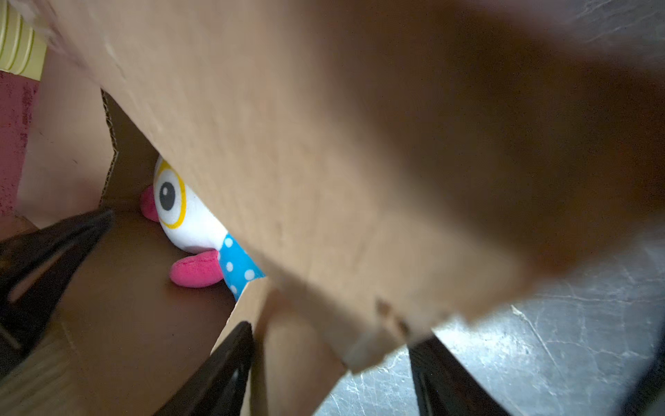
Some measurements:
(1) Please compute the straight-line distance between point (514, 46) and point (572, 341). Report lengths in inches.
Solution: 7.8
(2) Depth reading at point (473, 355)? Report lengths in inches.
Solution: 7.3
(3) For this image, is point (514, 46) less than 10 in away from the camera?
Solution: Yes.
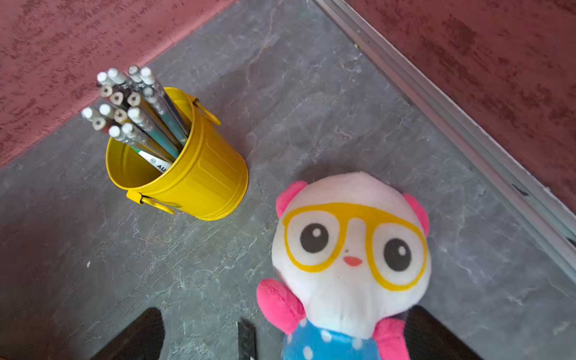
(4) Please compute the straight-line distance between point (351, 225) and point (223, 35). Report lengths in inches.
Solution: 14.9
(5) Depth reading at point (79, 314)? Report lengths in inches.
Solution: 12.1
(6) For this image, is point (298, 90) less than 20 in away from the camera?
Solution: Yes.
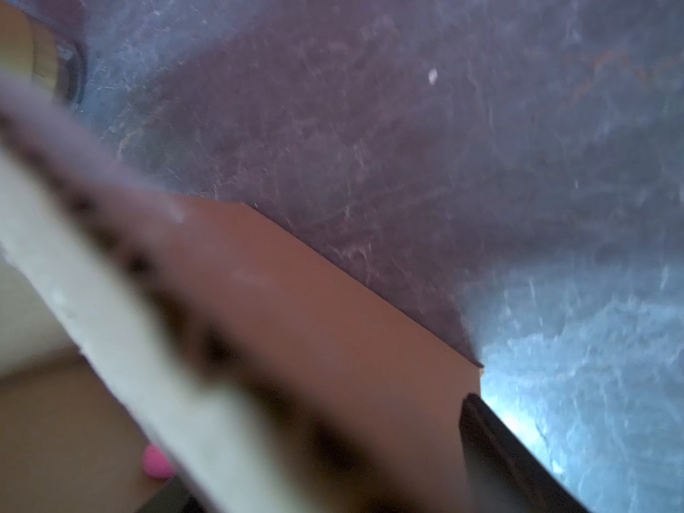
(7) Please compute the straight-line distance between point (585, 286) and point (564, 439). Report lengths in inches.
Solution: 3.4
(8) Depth reading at point (92, 122)? Report lengths in inches.
Solution: 14.2
(9) For this image, is point (418, 289) less than 10 in away from the camera?
Solution: Yes.
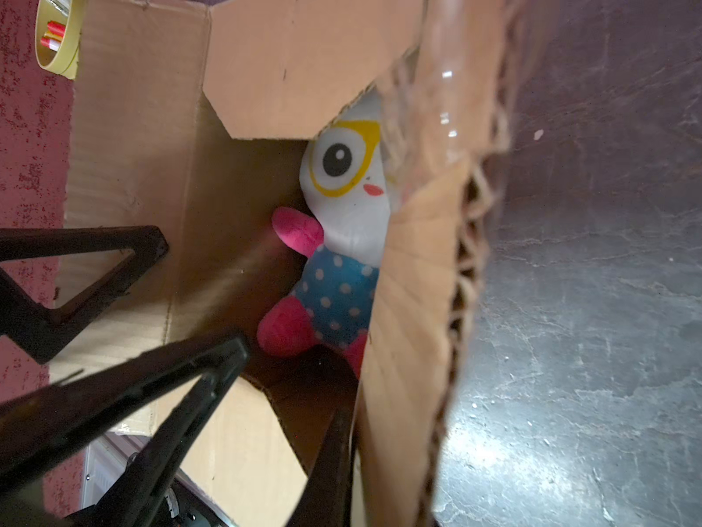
(10) Please compute the straight-line distance between point (290, 88) and point (259, 105). Report lengths in inches.
Solution: 0.8
(11) Depth reading at point (259, 105)? Report lengths in inches.
Solution: 5.1
(12) For this image, is point (603, 300) less than 5 in away from the camera?
Solution: No.
